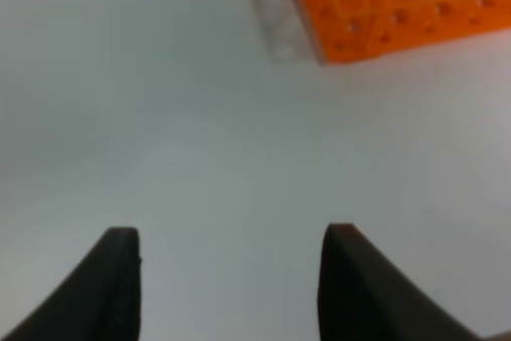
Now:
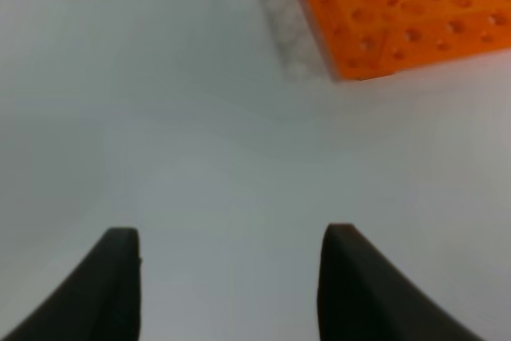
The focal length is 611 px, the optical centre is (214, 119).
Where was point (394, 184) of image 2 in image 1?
[379, 171]
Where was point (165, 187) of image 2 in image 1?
[149, 175]
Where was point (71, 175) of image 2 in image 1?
[53, 162]
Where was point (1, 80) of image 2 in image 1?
out of view
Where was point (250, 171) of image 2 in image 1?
[236, 158]
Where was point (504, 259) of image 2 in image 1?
[486, 246]
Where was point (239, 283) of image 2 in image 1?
[225, 272]
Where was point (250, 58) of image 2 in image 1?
[235, 39]
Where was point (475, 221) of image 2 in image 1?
[458, 207]
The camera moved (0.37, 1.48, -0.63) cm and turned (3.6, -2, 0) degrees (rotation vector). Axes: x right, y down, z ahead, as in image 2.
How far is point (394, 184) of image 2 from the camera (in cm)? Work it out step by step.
In image 1: (379, 171)
Lens distortion: small
With the camera's turn undone = (379, 171) rotated by (-3.6, 2, 0) degrees = (403, 211)
Disparity in y = 211 - 184 = 27 px
Pixels from centre = 211 - 119 = 92 px
Depth = (focal length * move down - pixels from centre * move ahead) / disparity = (611 * 1.48 - 92 * (-0.63)) / 27 = (904.28 - (-57.96)) / 27 = 962.24 / 27 = 35.6 cm
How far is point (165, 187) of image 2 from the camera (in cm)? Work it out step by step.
In image 1: (149, 175)
Lens distortion: small
With the camera's turn undone = (149, 175) rotated by (-3.6, 2, 0) degrees = (170, 214)
Disparity in y = 214 - 187 = 27 px
Pixels from centre = 214 - 119 = 95 px
Depth = (focal length * move down - pixels from centre * move ahead) / disparity = (611 * 1.48 - 95 * (-0.63)) / 27 = (904.28 - (-59.85)) / 27 = 964.13 / 27 = 35.7 cm
